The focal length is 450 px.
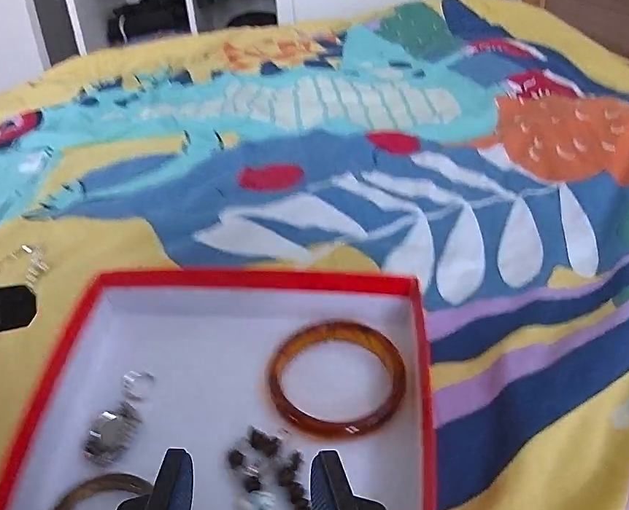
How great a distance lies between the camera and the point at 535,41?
63.7 centimetres

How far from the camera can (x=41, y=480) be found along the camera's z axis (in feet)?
0.616

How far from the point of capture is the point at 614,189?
1.110 feet

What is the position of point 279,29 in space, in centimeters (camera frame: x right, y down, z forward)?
(-6.6, -56.8, 102.2)

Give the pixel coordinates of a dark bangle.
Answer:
(80, 507)

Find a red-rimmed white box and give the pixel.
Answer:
(416,361)

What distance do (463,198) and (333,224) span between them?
124 mm

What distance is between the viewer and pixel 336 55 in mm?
785

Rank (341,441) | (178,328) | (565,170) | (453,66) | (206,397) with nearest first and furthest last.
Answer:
(341,441)
(206,397)
(178,328)
(565,170)
(453,66)

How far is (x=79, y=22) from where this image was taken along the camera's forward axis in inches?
48.40

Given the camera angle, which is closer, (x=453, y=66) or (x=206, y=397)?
(x=206, y=397)

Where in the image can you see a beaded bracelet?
(270, 507)

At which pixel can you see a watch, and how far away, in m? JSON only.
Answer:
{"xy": [110, 430], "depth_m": 0.212}

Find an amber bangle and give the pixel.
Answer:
(339, 387)

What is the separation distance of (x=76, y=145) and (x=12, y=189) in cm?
11.3

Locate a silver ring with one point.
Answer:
[138, 382]

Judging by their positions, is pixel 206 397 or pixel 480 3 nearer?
pixel 206 397

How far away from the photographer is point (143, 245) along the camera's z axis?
1.112 ft

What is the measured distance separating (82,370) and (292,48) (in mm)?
778

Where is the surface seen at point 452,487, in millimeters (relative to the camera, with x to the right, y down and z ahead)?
(71, 108, 189)

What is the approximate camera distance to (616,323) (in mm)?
245

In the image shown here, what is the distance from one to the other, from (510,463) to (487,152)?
13.77 inches

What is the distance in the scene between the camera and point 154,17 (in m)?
1.382
